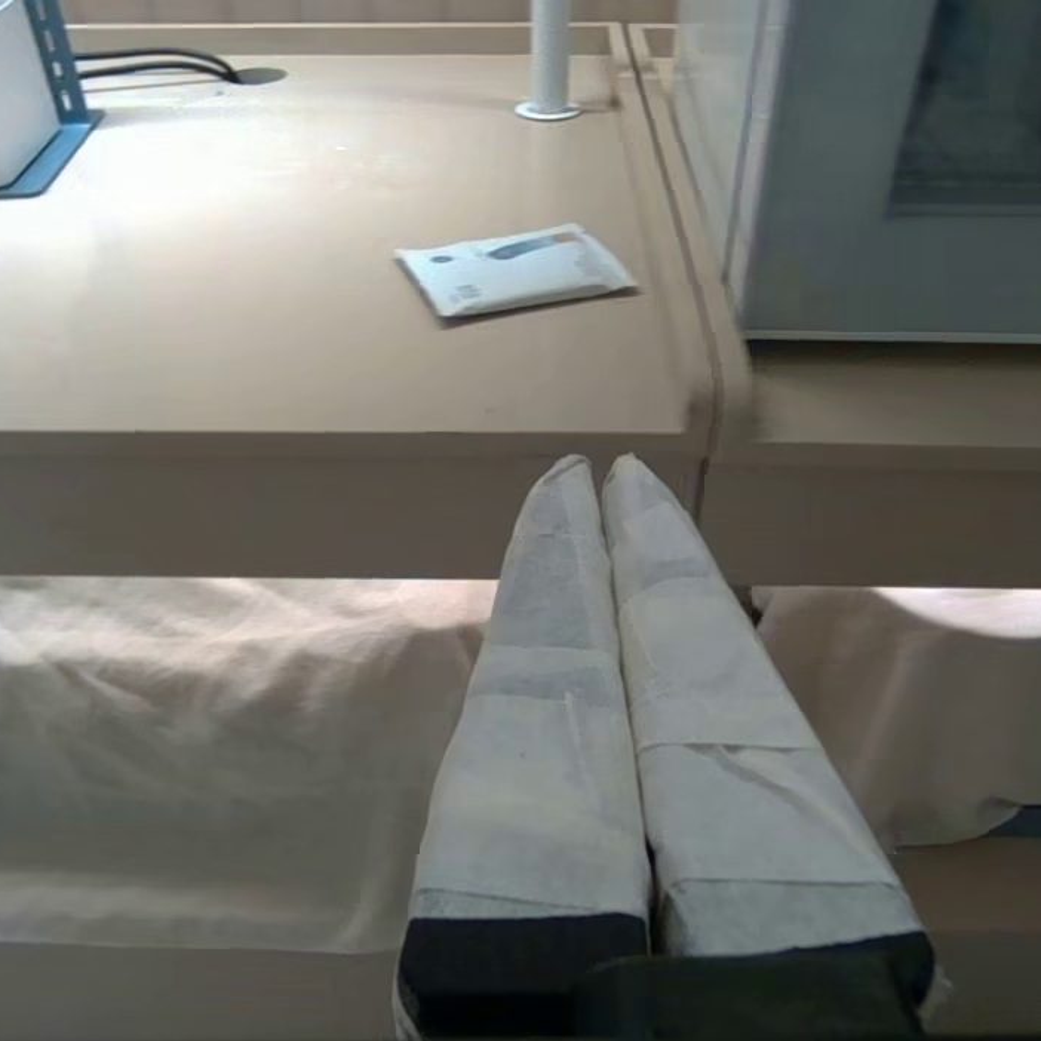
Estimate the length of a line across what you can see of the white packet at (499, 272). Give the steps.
Actual size: about 12.1 cm
Opposite edges: (418, 285), (613, 256)
Size in the image = sqrt((613 - 418)^2 + (285 - 256)^2) = 197 px
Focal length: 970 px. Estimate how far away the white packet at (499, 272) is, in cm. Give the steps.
Distance = focal length * actual size / size in the image = 970 * 12.1 / 197 = 59.6 cm
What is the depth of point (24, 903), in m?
0.801
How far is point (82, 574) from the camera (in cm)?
52.3
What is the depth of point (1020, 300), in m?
0.482
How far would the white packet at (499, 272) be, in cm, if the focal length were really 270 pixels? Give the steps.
Distance = focal length * actual size / size in the image = 270 * 12.1 / 197 = 16.6 cm
